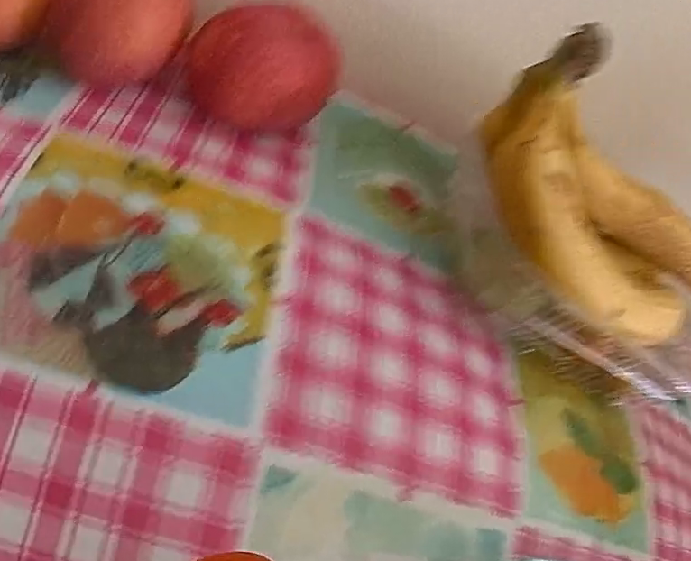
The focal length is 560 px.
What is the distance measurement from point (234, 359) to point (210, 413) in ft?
0.079

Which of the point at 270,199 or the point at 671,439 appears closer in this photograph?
the point at 270,199

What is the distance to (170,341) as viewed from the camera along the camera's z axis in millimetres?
189

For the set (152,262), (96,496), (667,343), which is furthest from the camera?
(667,343)

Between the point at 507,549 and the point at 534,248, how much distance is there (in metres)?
0.131

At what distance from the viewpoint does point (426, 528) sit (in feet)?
0.649

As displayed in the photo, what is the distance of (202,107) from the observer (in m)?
0.270

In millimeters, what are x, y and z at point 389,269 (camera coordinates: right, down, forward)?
(21, -6, 273)

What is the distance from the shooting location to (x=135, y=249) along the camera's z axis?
0.205 m

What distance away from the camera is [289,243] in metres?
0.246

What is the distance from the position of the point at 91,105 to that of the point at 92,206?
3.10 inches

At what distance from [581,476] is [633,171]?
9.45 inches

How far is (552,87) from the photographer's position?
0.243 m

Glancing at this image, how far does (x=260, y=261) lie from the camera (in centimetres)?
23.1

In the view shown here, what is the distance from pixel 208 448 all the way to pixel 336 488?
0.160ft

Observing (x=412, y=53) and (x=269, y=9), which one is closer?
(x=269, y=9)

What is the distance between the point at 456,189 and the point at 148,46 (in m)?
0.169

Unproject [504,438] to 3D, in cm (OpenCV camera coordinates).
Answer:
(7.5, 6.8, 24.1)

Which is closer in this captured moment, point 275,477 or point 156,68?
point 275,477

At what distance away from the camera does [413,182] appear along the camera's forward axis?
13.07 inches

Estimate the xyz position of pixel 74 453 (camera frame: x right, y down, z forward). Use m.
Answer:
(-0.085, 0.052, 0.153)

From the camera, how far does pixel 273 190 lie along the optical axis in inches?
10.56

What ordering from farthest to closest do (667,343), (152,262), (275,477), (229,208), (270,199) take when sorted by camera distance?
(667,343), (270,199), (229,208), (152,262), (275,477)
